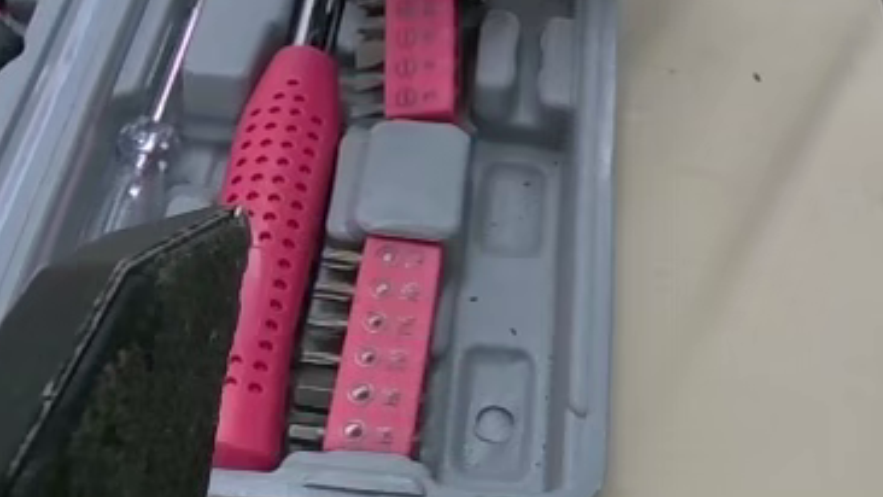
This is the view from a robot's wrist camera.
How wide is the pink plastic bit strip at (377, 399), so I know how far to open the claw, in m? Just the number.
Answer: 0.016
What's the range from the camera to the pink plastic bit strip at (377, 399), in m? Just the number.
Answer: 0.169
